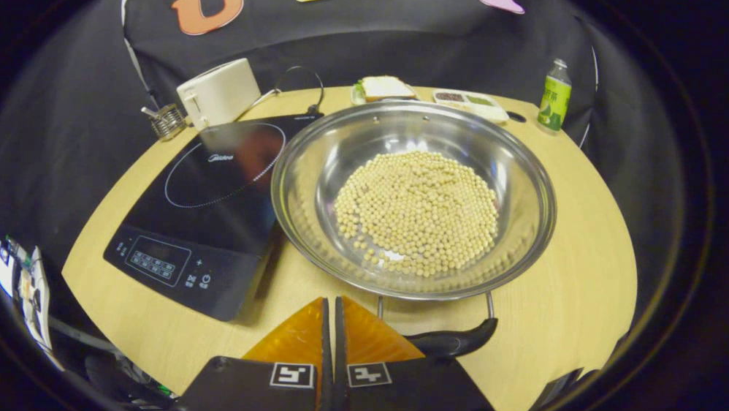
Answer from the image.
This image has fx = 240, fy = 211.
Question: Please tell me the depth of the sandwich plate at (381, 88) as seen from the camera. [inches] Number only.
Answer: 18.5

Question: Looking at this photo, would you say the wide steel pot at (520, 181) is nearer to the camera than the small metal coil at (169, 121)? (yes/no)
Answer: Yes.

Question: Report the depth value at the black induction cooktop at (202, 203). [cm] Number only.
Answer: 22.6

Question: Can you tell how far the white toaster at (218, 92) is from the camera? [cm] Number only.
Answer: 39.0

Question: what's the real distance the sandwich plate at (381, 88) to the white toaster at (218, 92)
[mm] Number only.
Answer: 366

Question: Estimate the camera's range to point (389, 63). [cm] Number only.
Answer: 59.8

